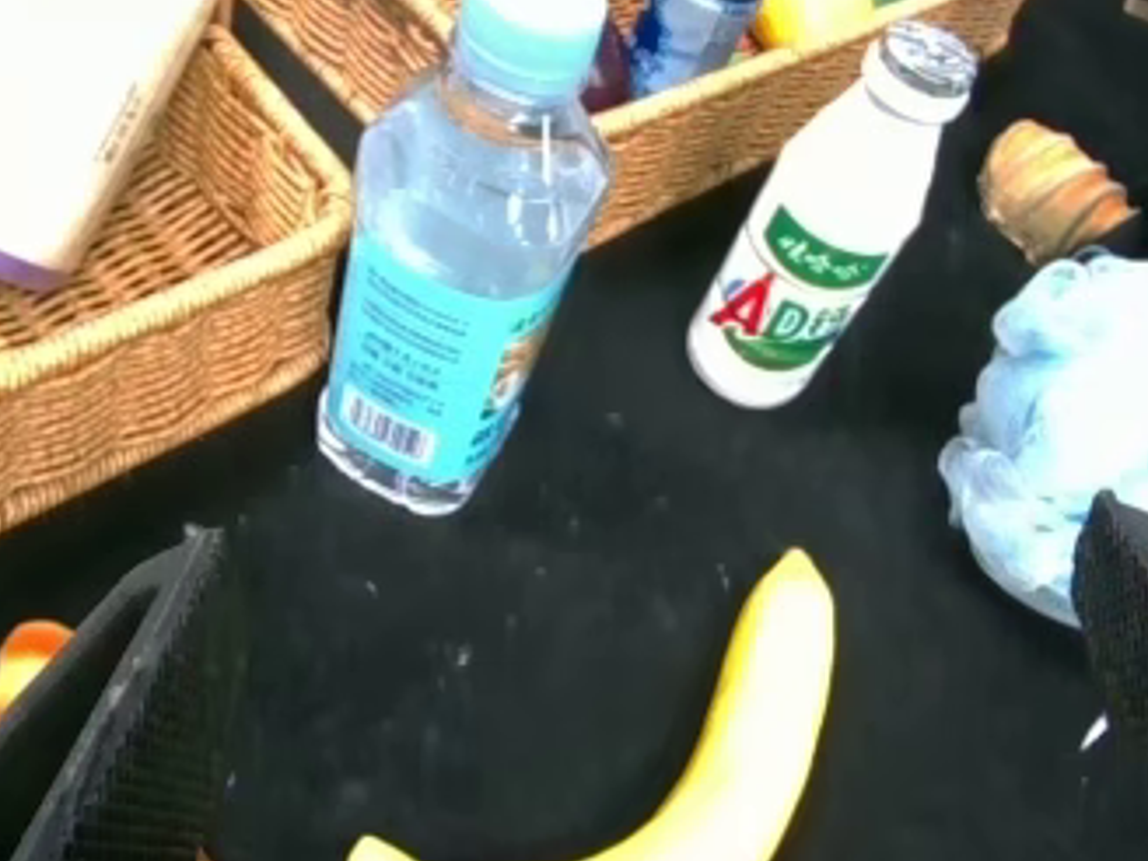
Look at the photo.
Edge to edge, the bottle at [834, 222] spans five centimetres.
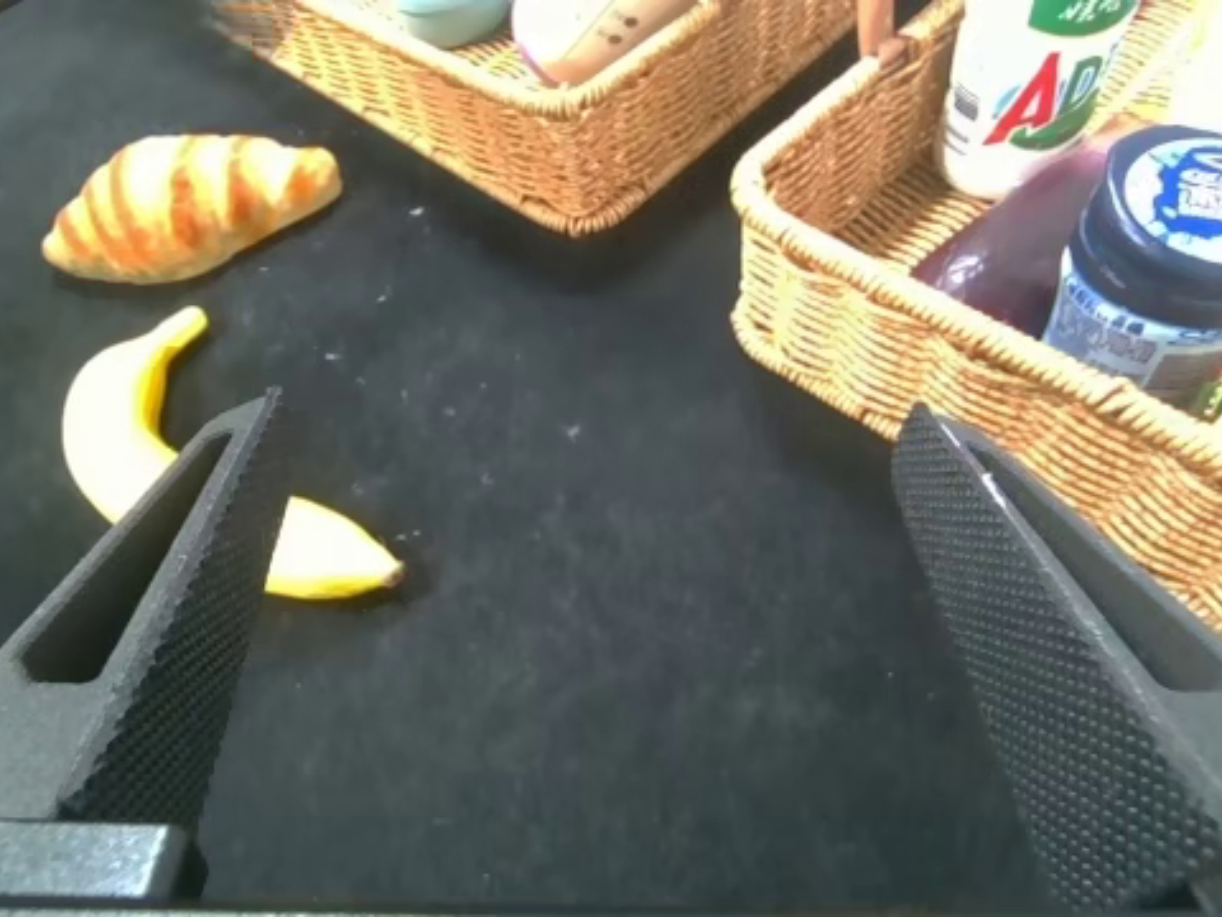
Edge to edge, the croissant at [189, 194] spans seven centimetres.
